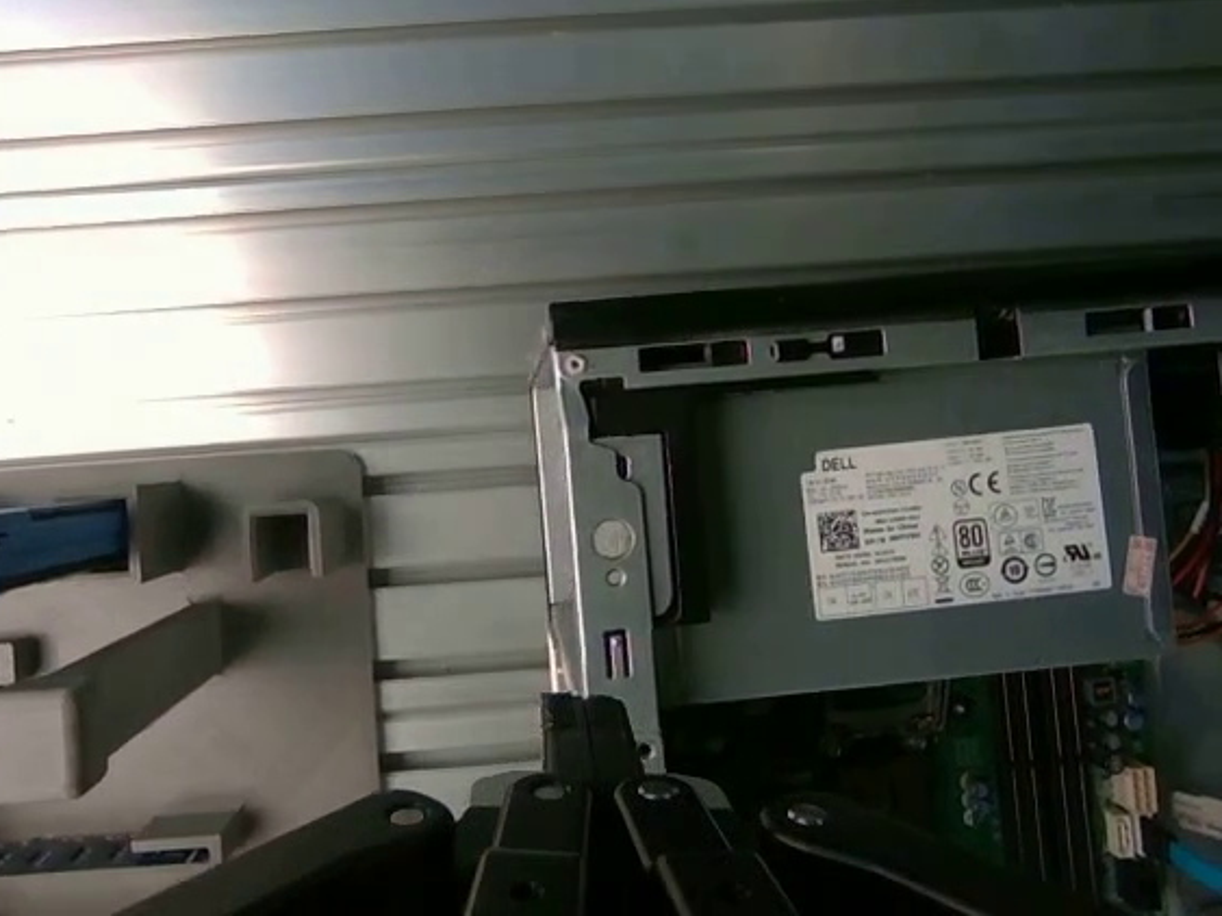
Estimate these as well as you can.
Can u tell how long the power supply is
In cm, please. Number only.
11.8
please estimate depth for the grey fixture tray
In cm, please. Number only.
36.2
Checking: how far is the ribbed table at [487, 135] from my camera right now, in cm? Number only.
38.1
